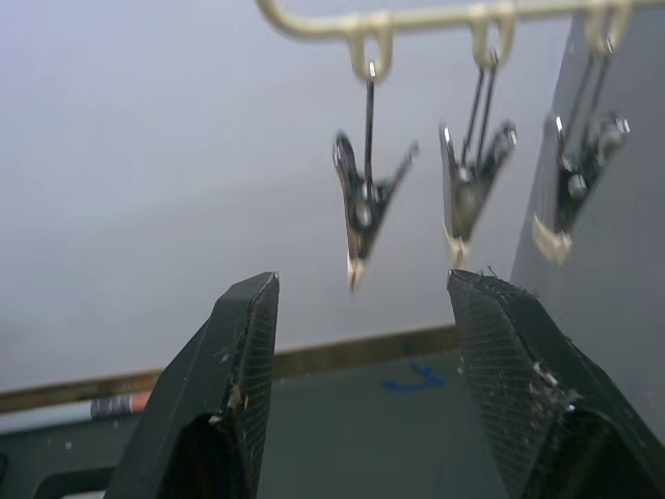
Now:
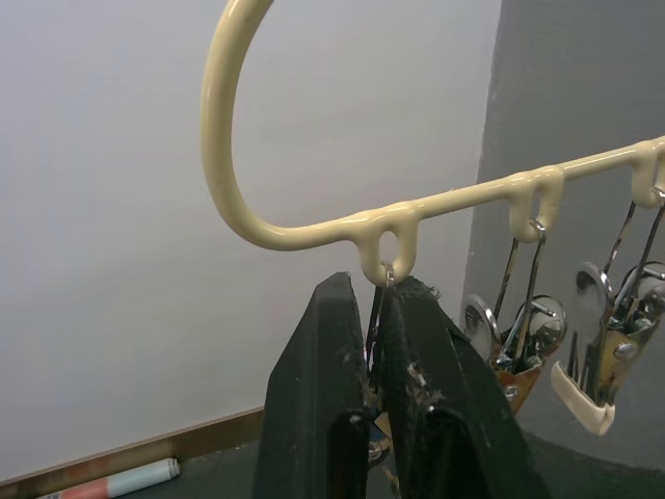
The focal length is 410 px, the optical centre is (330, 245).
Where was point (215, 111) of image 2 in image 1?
out of view
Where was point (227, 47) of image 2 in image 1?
out of view
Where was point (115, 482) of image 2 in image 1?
hidden
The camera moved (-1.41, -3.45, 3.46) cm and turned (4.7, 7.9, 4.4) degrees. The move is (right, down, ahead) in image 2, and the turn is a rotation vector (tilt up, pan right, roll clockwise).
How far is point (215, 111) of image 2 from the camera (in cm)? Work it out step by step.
Same point in image 1: out of view, so can't triangulate
Estimated depth ≈ 6.6 cm
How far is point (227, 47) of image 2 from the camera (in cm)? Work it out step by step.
Same point in image 1: out of view, so can't triangulate
Estimated depth ≈ 6.4 cm
